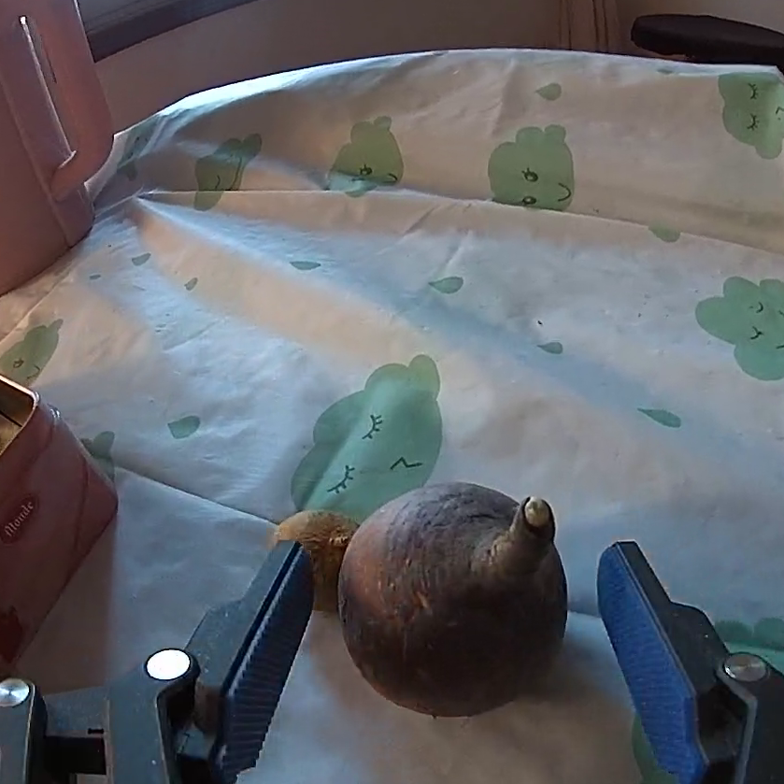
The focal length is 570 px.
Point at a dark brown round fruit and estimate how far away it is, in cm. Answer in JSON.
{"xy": [453, 577], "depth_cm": 9.7}
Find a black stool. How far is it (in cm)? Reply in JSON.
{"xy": [691, 38], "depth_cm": 141.4}
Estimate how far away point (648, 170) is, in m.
0.244
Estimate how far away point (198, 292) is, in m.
0.251
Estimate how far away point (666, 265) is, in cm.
22.3
